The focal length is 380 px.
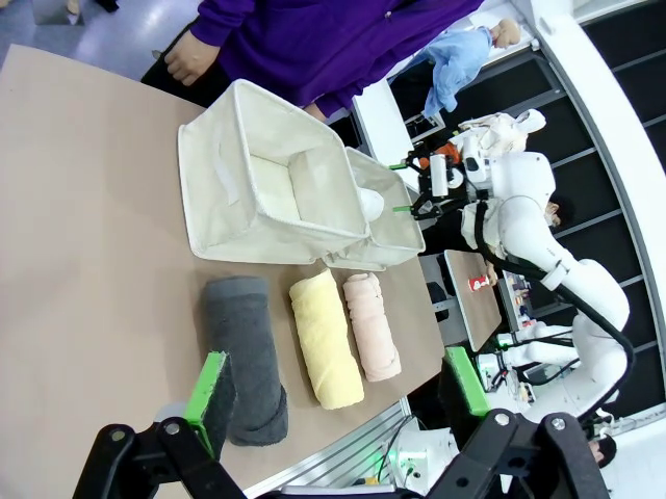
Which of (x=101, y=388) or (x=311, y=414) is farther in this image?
(x=311, y=414)

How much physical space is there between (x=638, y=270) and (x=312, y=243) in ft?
13.503

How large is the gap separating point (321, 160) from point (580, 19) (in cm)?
468.5

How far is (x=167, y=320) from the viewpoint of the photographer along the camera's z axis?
0.417m

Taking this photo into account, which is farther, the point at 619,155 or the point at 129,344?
the point at 619,155

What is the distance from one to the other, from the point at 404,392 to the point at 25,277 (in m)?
0.788

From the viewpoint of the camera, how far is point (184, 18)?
200.3cm

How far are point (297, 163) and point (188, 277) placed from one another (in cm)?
35.5

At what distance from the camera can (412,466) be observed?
37.09 inches

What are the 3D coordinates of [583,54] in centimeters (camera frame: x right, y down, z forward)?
(290.4, -232.3, 322.2)

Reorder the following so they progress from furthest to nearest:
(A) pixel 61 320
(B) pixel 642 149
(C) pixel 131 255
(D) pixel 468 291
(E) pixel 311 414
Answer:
(B) pixel 642 149 → (D) pixel 468 291 → (E) pixel 311 414 → (C) pixel 131 255 → (A) pixel 61 320

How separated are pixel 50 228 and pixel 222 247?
0.751 feet

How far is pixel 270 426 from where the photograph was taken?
1.305 feet

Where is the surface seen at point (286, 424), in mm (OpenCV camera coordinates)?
(-55, 206, 425)

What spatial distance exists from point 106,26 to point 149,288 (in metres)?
1.867

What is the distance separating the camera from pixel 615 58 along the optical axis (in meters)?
3.020

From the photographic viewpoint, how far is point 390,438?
100.3cm

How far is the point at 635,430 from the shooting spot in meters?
2.890

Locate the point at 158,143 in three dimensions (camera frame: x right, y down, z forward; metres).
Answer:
(-0.249, -0.160, 0.487)

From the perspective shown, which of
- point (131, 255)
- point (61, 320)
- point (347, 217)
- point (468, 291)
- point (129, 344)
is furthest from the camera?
point (468, 291)

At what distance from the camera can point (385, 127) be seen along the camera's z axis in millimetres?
1580

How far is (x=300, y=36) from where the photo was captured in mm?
631

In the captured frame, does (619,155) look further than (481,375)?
Yes
